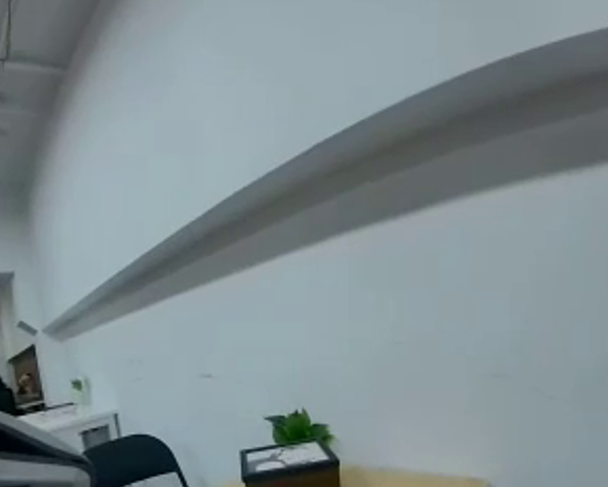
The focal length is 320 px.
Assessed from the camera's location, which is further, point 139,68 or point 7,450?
point 139,68

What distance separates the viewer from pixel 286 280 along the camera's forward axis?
94.9 cm

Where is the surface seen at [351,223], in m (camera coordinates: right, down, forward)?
(0.117, -0.050, 0.862)

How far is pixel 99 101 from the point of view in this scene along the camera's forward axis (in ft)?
4.749

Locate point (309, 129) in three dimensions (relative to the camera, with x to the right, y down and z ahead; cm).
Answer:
(1.9, -25.1, 75.2)

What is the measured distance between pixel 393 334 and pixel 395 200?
30.7 cm

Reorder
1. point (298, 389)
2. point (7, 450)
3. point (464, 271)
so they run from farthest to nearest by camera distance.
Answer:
point (298, 389), point (464, 271), point (7, 450)

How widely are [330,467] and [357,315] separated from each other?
1.223 feet

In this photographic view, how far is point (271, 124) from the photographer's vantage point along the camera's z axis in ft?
2.665

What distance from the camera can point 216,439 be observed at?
104.0 centimetres

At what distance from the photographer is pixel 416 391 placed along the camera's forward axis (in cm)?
71.9

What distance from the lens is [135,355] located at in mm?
1408

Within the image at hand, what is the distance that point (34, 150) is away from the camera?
232.2cm

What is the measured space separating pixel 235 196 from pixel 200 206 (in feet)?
0.452

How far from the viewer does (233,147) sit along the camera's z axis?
883mm

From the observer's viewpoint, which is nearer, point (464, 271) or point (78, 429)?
point (464, 271)

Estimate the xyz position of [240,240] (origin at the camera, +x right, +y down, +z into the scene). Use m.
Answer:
(-0.204, -0.015, 1.058)

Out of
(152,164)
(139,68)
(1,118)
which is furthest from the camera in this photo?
(1,118)

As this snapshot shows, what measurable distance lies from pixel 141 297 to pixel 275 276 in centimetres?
82.0

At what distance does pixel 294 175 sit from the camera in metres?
0.854

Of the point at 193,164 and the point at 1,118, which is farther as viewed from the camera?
the point at 1,118

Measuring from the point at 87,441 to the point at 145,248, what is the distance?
4.770 ft

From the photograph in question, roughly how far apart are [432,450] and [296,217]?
686mm
